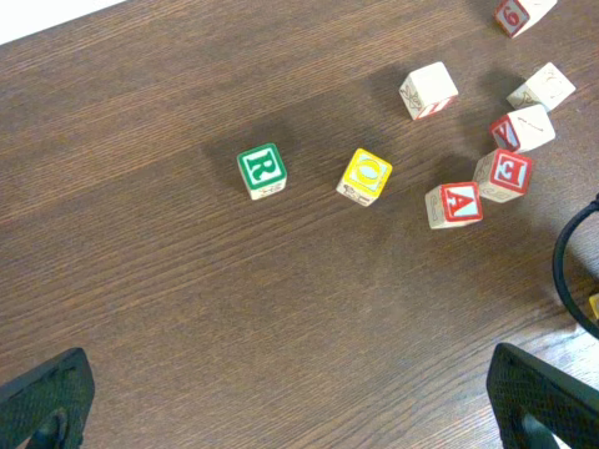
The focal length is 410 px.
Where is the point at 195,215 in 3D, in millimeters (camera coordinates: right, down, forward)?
(-83, -7, 321)

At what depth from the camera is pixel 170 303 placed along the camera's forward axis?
0.307 meters

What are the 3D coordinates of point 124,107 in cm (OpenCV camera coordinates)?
(-14.5, -9.6, 33.2)

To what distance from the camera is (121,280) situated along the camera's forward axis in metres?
0.308

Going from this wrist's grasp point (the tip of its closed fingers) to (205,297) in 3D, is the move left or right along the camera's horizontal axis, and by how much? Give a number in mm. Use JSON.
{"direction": "left", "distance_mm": 70}

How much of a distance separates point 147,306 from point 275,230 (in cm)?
11.3

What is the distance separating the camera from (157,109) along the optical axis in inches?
13.13

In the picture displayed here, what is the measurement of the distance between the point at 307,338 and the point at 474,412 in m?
0.140

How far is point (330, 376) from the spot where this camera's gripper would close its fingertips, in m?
0.228

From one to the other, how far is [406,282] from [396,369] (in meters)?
0.067

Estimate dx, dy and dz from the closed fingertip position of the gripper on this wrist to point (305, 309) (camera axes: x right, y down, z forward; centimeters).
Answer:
(0.7, 3.2, 21.9)

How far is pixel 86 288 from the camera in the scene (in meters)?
0.305

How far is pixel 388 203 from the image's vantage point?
0.333m

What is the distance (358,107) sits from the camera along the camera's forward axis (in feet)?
1.137

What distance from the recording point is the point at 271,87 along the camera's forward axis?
344 millimetres

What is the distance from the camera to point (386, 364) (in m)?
0.311

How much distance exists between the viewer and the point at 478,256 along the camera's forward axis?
1.087 ft

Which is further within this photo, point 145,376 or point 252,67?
point 252,67

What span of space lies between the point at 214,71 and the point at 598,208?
0.310 metres

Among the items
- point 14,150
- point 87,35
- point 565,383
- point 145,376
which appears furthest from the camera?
point 87,35

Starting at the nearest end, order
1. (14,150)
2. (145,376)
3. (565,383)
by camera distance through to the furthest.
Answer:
1. (565,383)
2. (145,376)
3. (14,150)

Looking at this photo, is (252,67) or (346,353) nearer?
(346,353)

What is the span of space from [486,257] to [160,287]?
0.261 meters

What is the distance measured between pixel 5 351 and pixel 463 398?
0.346m

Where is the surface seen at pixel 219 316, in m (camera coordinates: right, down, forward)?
(-0.062, 0.070, 0.308)

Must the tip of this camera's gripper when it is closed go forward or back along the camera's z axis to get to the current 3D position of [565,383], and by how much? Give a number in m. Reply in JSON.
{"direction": "back", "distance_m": 0.020}

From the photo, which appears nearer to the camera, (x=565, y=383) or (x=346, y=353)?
(x=565, y=383)
